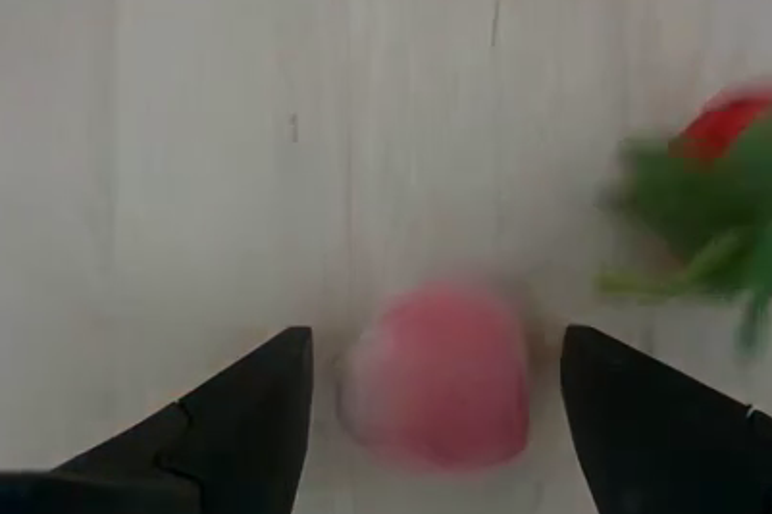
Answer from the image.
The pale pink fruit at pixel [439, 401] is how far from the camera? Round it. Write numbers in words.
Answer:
nine centimetres
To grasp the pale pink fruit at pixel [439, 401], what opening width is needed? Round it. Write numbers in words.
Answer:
three centimetres
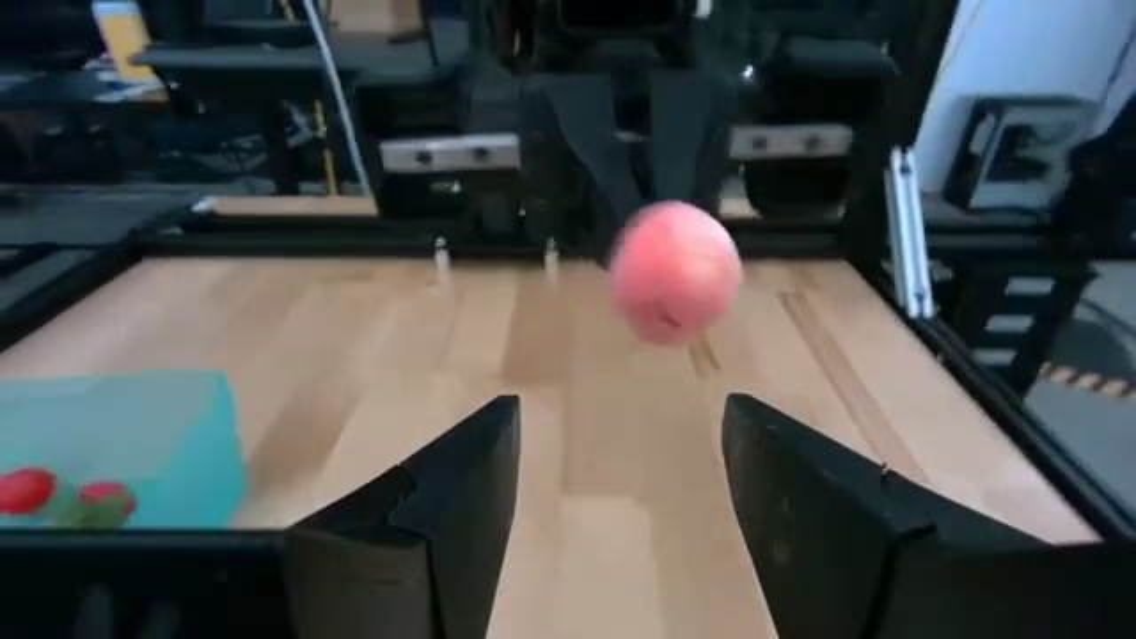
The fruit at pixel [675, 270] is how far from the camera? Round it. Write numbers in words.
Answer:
thirteen centimetres
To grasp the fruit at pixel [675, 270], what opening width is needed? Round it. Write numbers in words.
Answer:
three centimetres
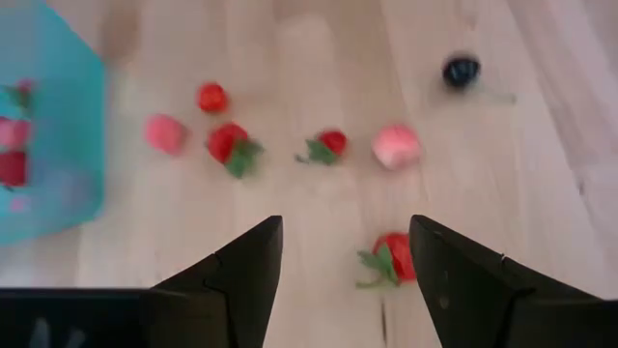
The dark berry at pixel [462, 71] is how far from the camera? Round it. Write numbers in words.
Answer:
twenty-two centimetres
